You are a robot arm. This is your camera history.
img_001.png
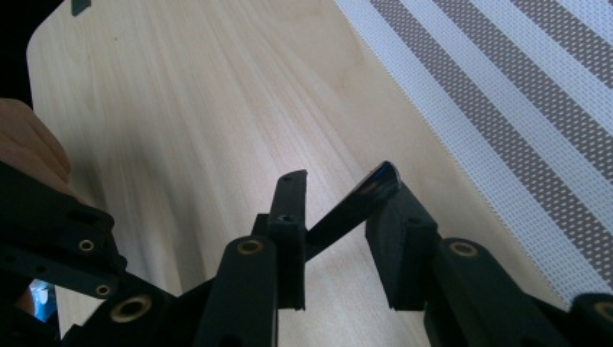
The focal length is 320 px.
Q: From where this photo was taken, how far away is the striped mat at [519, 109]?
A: Roughly 130 millimetres.
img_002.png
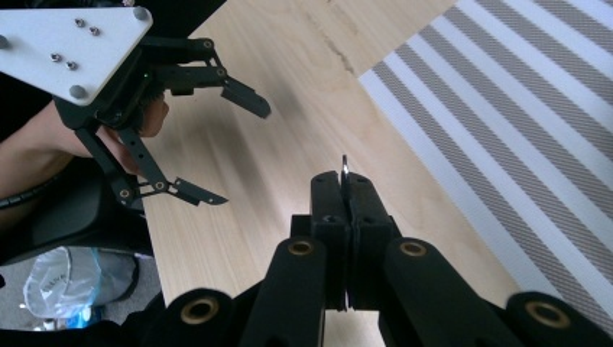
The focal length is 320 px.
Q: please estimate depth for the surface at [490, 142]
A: Close to 210 millimetres.
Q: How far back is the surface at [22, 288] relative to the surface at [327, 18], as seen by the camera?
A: Looks like 912 millimetres.
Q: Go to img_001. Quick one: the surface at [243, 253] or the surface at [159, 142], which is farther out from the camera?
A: It would be the surface at [159, 142].
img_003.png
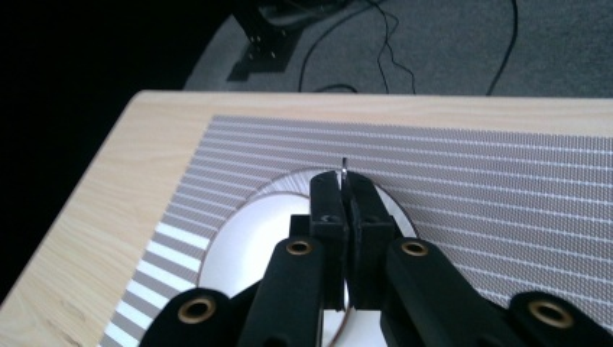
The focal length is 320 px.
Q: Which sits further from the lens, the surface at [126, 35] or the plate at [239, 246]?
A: It's the surface at [126, 35].
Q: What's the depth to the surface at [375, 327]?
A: 220 millimetres from the camera.
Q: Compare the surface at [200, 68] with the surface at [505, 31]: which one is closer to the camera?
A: the surface at [505, 31]
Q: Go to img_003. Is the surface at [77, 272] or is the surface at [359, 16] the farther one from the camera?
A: Looks like the surface at [359, 16].
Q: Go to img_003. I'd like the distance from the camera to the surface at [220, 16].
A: It's 1353 millimetres away.
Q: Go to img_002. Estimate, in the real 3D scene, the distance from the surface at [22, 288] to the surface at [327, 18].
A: 1564 millimetres or so.
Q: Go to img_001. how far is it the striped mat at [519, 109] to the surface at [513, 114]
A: My estimate is 3 millimetres.
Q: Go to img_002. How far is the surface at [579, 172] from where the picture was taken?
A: Looks like 184 millimetres.
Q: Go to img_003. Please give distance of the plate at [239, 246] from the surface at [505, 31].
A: Roughly 1258 millimetres in a straight line.
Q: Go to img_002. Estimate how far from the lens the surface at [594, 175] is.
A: 181 millimetres from the camera.
